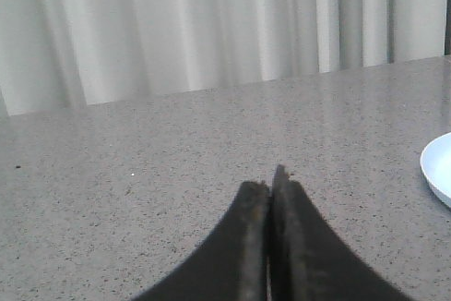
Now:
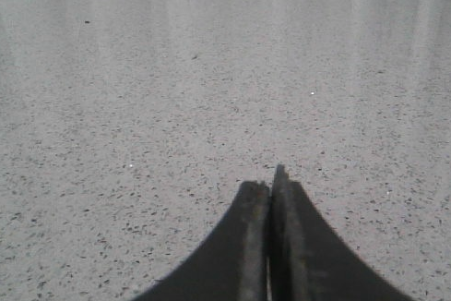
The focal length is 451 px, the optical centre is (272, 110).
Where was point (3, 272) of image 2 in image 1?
out of view
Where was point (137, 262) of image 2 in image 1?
out of view
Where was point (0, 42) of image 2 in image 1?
out of view
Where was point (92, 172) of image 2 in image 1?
out of view
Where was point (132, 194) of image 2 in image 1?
out of view
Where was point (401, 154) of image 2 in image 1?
hidden
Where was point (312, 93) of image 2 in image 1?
hidden
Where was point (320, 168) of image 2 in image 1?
hidden
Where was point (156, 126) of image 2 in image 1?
[104, 284]
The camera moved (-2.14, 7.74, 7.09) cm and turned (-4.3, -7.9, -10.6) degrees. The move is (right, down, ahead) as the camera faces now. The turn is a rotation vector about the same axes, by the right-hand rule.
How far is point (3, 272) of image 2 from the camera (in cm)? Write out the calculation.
Match in image 1: out of view, so can't triangulate
Estimated depth: about 19.7 cm
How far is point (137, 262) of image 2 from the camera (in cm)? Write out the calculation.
Match in image 1: out of view, so can't triangulate
Estimated depth: about 20.4 cm
